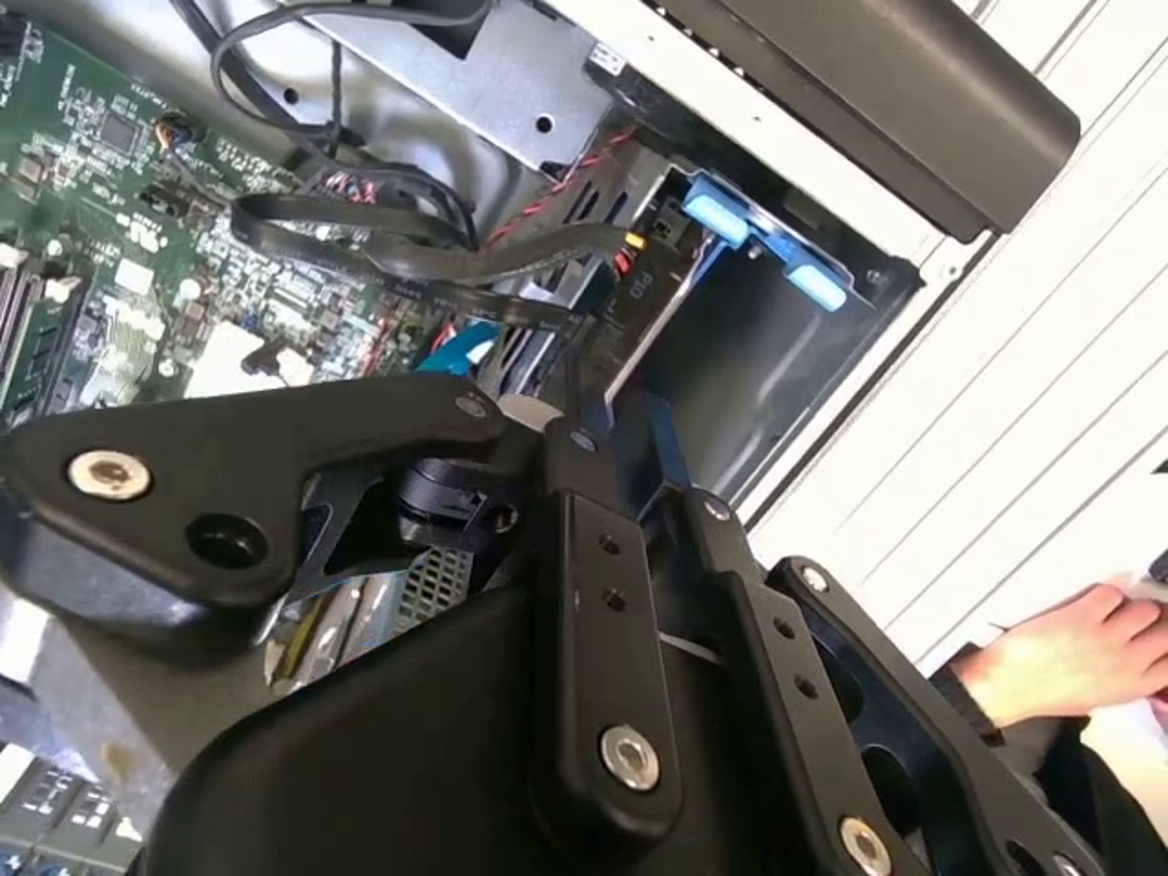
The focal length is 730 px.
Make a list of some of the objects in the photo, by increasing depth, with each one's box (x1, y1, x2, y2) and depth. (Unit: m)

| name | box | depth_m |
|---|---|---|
| black flat cable | [170, 0, 476, 245] | 0.290 |
| green circuit board | [0, 13, 442, 427] | 0.310 |

